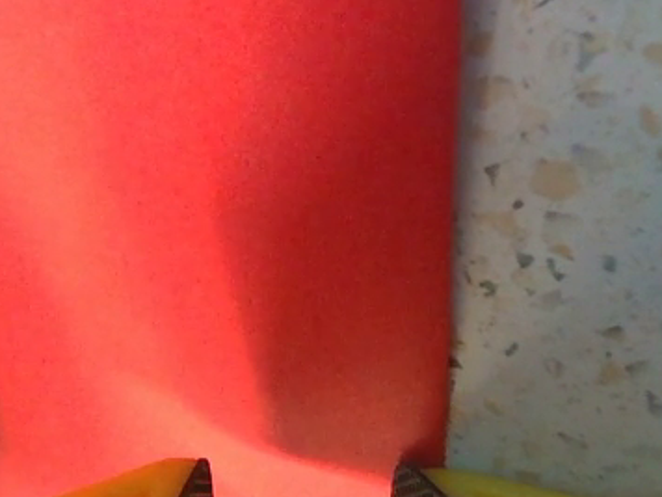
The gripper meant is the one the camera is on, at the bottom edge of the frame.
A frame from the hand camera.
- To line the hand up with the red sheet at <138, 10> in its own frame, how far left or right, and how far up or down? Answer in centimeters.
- It's 2.2 cm to the left and 5.6 cm up.
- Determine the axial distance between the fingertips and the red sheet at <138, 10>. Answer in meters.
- Roughly 0.024 m.
